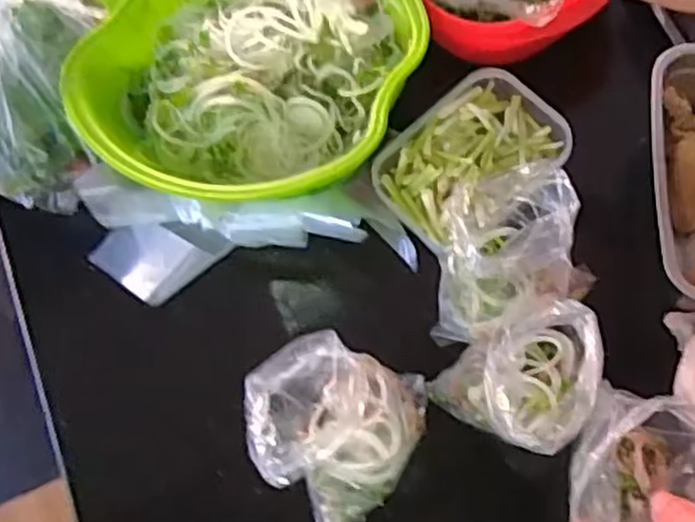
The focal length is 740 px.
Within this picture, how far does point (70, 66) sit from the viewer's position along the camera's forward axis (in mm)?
610

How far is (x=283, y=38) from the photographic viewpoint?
62.9 cm

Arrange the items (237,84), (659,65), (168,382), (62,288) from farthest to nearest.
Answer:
1. (62,288)
2. (168,382)
3. (237,84)
4. (659,65)

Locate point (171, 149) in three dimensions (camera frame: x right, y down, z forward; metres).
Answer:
(-0.136, -0.090, 0.634)

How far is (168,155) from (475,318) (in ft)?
0.926

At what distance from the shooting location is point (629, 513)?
0.492 meters

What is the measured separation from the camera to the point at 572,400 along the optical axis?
46.3 centimetres

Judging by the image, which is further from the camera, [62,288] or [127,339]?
[62,288]

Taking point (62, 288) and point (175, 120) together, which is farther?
point (62, 288)

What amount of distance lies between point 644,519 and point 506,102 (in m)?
0.342

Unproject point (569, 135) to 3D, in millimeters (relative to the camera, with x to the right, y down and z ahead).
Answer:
(178, -101, 575)

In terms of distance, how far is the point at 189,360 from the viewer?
0.694 meters

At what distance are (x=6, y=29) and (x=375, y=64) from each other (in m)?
0.288

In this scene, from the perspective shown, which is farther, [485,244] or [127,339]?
[127,339]

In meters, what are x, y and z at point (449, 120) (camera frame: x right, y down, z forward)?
(0.085, -0.115, 0.602)

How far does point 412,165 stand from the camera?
603 millimetres

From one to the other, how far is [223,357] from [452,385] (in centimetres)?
22.6

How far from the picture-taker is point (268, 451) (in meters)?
0.447

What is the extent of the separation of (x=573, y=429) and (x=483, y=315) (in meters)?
0.129

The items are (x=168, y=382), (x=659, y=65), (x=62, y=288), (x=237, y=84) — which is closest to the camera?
(x=659, y=65)

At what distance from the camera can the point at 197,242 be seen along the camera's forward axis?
2.169ft

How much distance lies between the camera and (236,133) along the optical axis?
615 millimetres

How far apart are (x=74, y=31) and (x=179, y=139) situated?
5.22 inches
